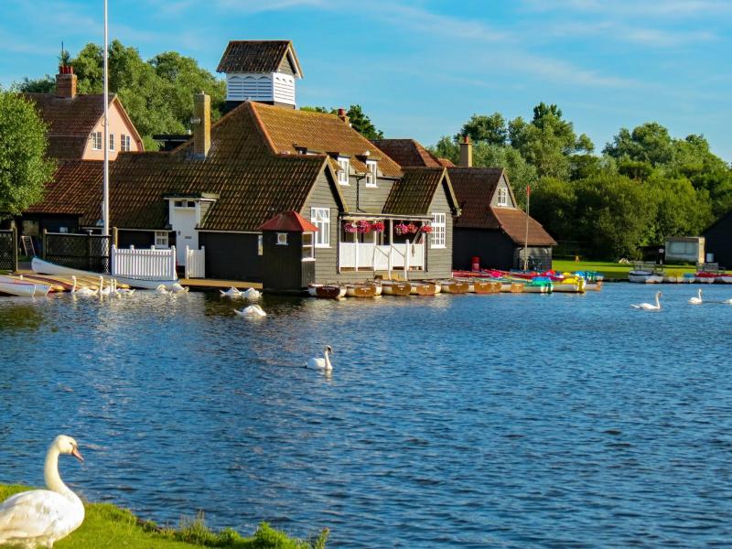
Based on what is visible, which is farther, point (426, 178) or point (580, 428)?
point (426, 178)

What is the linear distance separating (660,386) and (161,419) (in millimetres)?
15515

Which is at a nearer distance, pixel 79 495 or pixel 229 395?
pixel 79 495

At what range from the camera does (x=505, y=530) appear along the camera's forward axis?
730 inches

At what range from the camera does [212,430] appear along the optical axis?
83.7ft

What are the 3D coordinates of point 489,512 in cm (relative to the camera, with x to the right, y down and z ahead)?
(209, 401, 1951)

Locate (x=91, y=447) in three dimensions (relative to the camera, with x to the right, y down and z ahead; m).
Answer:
(-5.51, 3.47, 23.12)

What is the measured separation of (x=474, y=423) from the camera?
27206mm

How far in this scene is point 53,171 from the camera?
221 ft

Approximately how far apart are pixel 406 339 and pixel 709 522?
25.3 meters

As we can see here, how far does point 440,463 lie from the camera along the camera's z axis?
22.9m

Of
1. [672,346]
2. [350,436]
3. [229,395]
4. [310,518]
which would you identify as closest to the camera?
[310,518]

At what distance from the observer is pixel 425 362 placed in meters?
37.9

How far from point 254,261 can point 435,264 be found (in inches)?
592

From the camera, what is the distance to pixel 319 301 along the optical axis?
57.5 metres

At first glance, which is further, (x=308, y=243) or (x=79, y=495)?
(x=308, y=243)

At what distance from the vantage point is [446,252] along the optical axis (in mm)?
73633

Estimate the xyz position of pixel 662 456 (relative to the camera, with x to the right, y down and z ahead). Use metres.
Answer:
(6.17, 3.77, 24.13)

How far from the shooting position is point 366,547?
1741cm

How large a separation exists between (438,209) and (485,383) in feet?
129

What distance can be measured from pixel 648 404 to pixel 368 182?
40825mm

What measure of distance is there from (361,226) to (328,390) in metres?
35.4

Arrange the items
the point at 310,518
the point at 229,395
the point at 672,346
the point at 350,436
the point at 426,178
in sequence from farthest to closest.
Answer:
the point at 426,178
the point at 672,346
the point at 229,395
the point at 350,436
the point at 310,518
